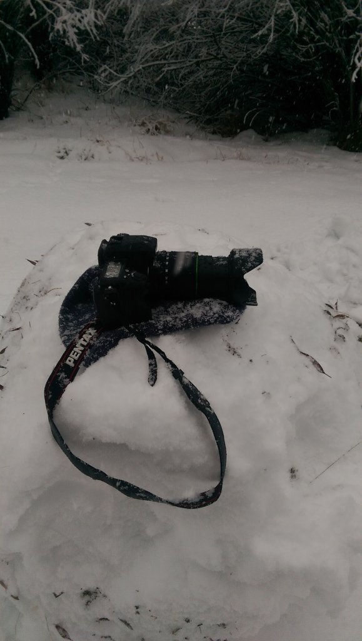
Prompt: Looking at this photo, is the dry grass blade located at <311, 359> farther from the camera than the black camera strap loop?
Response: Yep.

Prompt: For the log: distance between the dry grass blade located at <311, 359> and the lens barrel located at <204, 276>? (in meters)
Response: Approximately 0.188 m.

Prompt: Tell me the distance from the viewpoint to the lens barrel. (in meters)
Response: Approximately 0.545 m.

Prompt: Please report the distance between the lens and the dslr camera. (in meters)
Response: Approximately 0.545 m.

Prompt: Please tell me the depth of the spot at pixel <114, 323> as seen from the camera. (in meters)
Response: Approximately 0.536 m.

